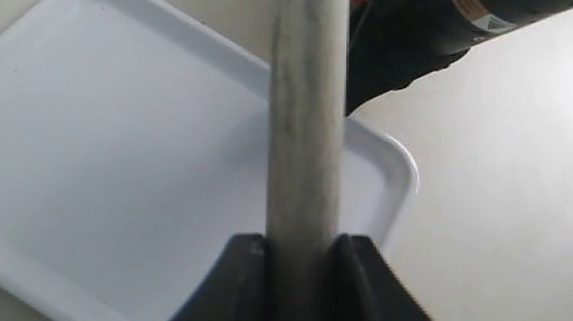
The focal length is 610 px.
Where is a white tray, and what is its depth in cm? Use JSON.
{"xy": [85, 163], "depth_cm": 34.6}
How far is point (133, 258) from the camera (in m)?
0.326
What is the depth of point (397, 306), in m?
0.089
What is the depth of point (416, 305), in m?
0.090
